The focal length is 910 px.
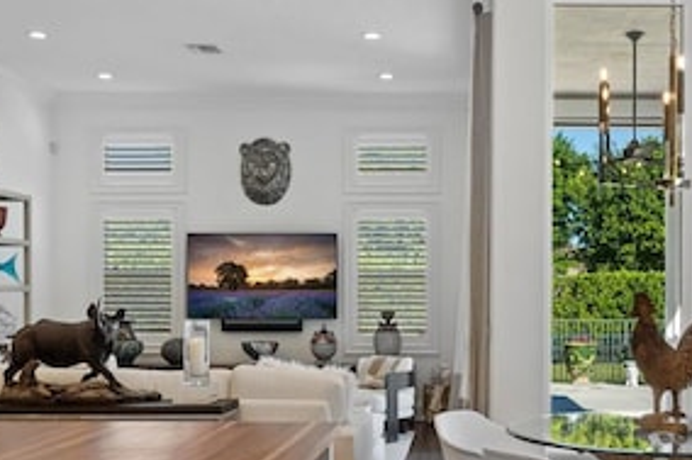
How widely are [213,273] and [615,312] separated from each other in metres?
5.54

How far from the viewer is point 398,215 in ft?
30.7

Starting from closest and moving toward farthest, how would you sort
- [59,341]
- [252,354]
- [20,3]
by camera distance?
[59,341] → [20,3] → [252,354]

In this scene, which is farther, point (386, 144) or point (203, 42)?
point (386, 144)

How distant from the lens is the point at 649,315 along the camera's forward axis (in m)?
3.39

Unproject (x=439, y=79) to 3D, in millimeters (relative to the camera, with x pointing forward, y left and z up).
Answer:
(8731, -905, 1419)

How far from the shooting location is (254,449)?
7.15ft

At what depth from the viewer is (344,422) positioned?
4903 millimetres

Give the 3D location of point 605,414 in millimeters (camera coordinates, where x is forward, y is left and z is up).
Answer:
(3839, -1134, -809)

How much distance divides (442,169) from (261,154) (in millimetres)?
1851

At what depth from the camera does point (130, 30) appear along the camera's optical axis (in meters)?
7.53

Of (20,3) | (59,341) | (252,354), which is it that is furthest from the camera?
(252,354)

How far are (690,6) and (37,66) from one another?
613 centimetres

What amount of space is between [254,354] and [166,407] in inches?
194

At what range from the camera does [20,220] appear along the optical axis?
928cm

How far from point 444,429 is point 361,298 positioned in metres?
5.46

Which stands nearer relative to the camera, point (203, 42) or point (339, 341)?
point (203, 42)

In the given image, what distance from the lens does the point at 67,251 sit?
32.2 ft

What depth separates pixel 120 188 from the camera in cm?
981

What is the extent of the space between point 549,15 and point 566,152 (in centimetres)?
72

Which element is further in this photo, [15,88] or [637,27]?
[15,88]

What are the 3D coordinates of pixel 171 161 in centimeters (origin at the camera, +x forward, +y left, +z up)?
(980, 175, 68)

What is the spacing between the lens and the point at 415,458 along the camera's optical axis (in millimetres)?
6862
